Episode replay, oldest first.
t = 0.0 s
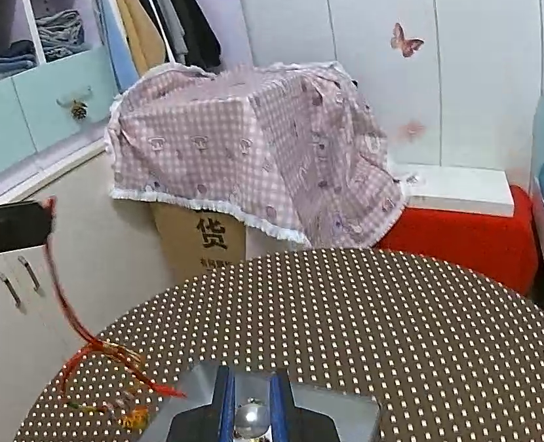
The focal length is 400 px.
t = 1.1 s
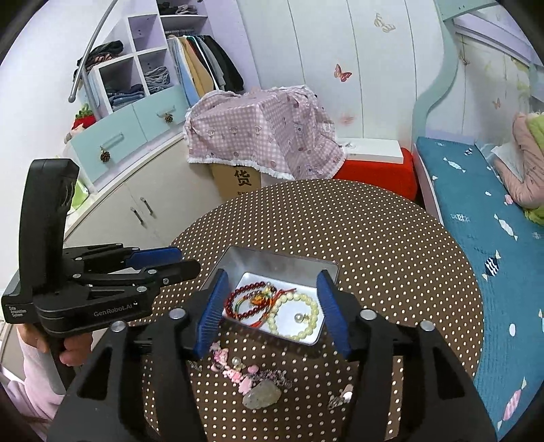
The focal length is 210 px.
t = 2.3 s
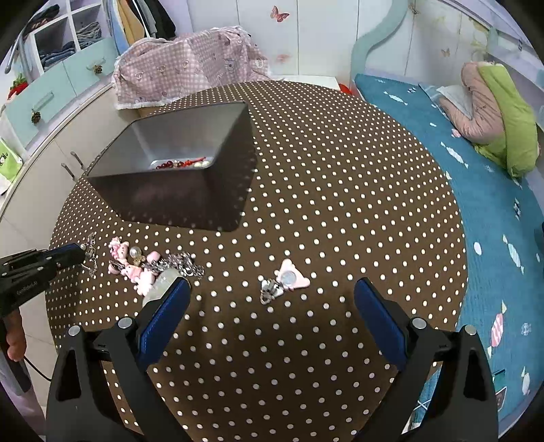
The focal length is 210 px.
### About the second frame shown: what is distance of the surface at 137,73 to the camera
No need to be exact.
736 mm.

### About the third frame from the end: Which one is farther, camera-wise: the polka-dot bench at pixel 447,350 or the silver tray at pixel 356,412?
The polka-dot bench.

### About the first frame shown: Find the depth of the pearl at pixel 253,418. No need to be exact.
120 mm.

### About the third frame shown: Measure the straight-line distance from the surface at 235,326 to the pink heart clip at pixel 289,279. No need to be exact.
49 mm.

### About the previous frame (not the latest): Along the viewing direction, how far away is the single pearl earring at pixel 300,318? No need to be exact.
241 mm.

